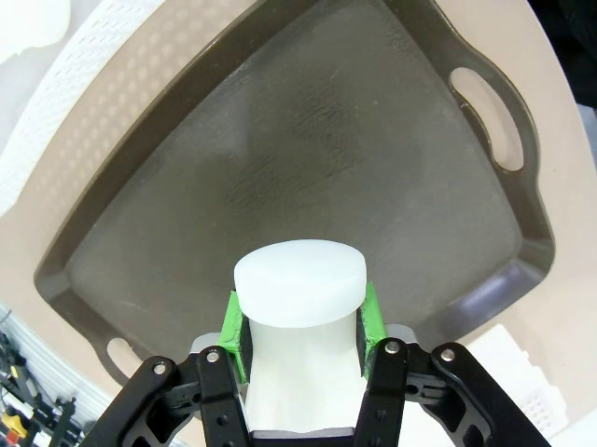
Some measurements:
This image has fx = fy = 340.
please estimate depth for the point at 260,104 Estimated at 202 millimetres.
The point at 589,210 and the point at 367,401: which is further from the camera? The point at 589,210 is the more distant one.
Let me know the depth of the point at 49,177. I'd estimate 226 millimetres.
